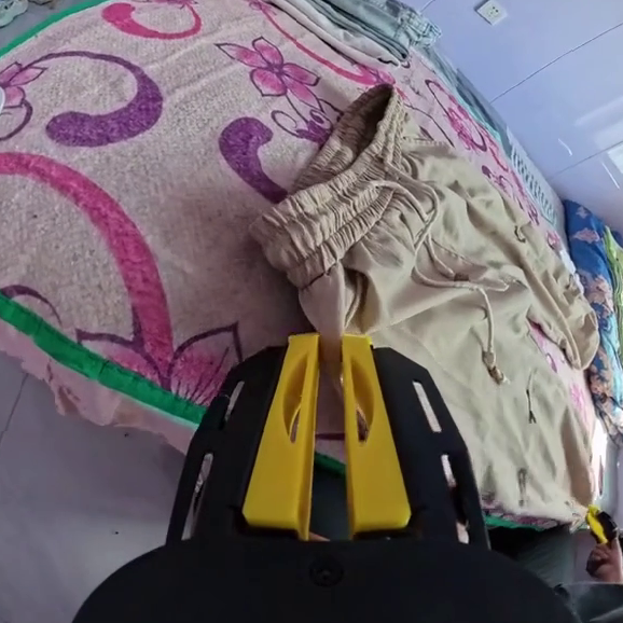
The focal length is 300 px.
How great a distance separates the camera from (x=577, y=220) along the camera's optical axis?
5.102ft

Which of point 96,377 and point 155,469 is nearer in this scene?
point 96,377

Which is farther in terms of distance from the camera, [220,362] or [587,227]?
[587,227]

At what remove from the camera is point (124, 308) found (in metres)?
0.220

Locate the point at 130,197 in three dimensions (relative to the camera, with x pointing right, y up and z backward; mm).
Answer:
(-157, 100, -230)

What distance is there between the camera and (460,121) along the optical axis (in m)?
0.895

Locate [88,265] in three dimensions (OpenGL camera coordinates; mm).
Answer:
(-178, 39, -206)

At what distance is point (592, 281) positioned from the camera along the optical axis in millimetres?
1257

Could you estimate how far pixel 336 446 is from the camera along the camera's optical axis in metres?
0.303

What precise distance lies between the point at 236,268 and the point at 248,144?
15.5cm

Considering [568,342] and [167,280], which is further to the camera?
[568,342]

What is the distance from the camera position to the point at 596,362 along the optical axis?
100.7cm

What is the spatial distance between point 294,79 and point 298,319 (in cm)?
41.9

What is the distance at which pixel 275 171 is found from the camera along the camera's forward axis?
1.052 ft

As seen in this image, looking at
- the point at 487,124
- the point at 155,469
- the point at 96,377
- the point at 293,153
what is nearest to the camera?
the point at 96,377

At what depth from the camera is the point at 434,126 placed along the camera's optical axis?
71.4cm

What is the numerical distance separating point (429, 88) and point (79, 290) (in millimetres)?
1139

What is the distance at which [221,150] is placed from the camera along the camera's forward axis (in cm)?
29.3

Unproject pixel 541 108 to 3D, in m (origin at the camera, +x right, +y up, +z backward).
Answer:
(1.461, 1.381, -1.369)

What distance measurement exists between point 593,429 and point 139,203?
1.797m

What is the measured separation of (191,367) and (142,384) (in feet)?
0.148

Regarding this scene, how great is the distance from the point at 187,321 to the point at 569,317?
1207 mm

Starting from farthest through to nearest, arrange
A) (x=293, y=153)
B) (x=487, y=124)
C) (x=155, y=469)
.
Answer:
(x=487, y=124) > (x=155, y=469) > (x=293, y=153)
